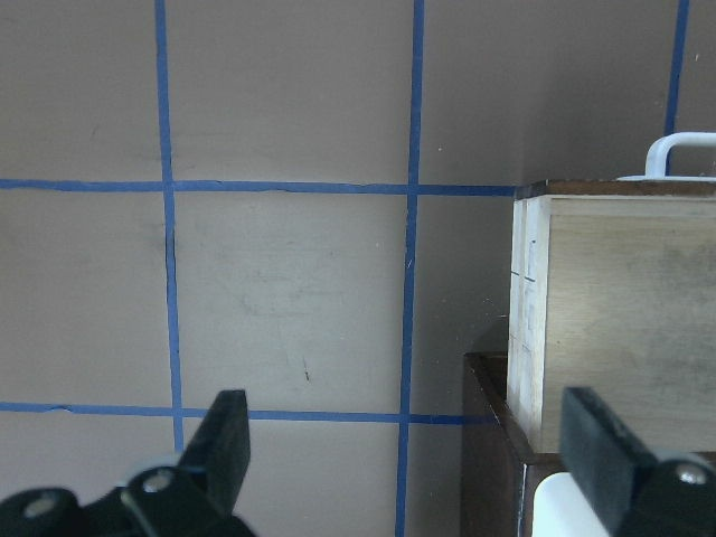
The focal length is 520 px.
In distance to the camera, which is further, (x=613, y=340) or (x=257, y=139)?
(x=257, y=139)

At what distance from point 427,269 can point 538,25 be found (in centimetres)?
24.7

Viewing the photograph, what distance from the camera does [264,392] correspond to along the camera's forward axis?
542 millimetres

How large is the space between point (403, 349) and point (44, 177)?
0.393 m

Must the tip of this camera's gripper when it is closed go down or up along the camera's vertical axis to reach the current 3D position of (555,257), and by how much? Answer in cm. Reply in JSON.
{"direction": "up", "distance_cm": 4.6}

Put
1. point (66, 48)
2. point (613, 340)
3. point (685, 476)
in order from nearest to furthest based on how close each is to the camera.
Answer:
point (685, 476) < point (613, 340) < point (66, 48)

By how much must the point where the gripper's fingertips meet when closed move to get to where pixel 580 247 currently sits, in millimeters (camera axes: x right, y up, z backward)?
(149, 53, -234)

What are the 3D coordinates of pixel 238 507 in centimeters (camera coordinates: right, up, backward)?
(-13.8, -26.0, -56.4)

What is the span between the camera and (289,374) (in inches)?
21.20

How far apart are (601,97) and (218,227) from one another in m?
0.385

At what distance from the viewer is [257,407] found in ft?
1.789

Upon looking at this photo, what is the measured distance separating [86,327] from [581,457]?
1.737 ft

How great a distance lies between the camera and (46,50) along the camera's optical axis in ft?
1.610

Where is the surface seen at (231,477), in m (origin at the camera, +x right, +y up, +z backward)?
(-0.033, -0.051, -0.127)

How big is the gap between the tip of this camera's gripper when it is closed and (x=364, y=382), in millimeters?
387

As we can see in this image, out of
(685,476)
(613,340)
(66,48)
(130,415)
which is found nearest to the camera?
(685,476)

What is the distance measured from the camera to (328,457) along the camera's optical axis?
1.812 feet

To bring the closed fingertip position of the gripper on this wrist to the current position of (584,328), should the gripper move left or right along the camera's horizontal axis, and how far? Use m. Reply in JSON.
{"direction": "right", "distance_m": 0.154}

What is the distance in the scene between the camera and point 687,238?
391 mm

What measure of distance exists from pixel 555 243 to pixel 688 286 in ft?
0.347

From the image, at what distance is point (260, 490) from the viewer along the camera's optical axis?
1.838 ft

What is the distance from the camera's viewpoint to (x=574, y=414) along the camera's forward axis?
0.133 meters

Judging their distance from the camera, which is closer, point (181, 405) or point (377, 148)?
point (377, 148)

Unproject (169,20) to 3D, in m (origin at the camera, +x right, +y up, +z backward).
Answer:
(-0.183, 0.229, -0.484)

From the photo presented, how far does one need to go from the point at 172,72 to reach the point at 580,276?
0.405 metres

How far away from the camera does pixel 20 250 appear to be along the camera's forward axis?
0.523 meters

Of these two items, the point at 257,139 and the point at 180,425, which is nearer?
the point at 257,139
